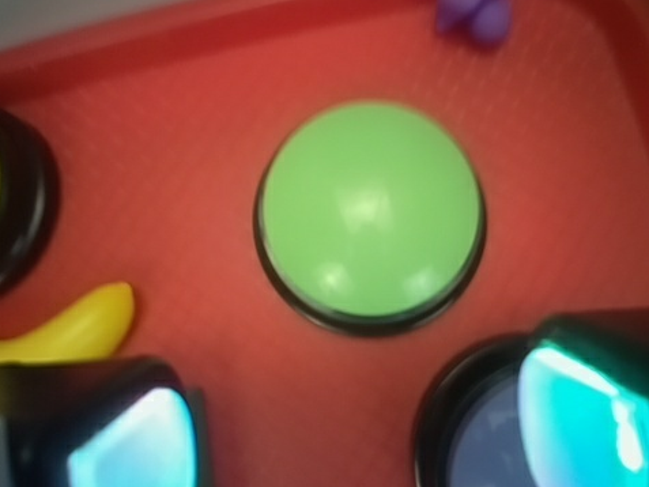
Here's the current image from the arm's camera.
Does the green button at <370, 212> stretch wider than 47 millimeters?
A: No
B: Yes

B: Yes

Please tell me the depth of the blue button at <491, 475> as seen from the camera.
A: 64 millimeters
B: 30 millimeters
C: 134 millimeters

C: 134 millimeters

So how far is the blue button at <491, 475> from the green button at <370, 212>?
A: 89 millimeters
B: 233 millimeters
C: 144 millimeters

A: 89 millimeters

